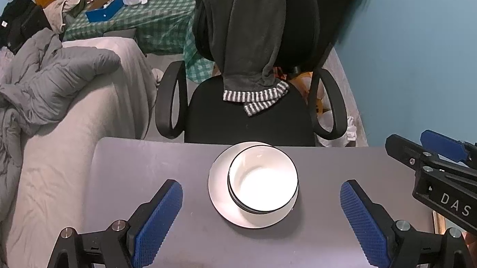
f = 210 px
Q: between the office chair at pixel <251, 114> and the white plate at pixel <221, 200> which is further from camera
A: the office chair
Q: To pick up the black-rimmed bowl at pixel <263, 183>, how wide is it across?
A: approximately 112 mm
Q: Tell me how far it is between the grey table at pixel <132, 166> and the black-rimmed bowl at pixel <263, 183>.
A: approximately 302 mm
